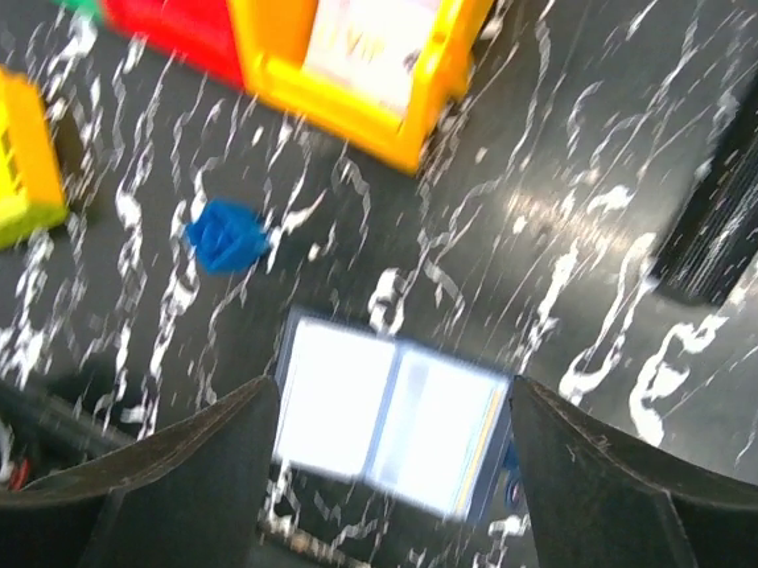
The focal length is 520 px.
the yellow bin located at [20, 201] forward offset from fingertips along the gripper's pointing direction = 22.8 centimeters
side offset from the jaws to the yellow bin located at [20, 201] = 27.6 centimeters to the left
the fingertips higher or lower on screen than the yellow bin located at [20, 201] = lower
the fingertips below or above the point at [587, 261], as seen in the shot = below
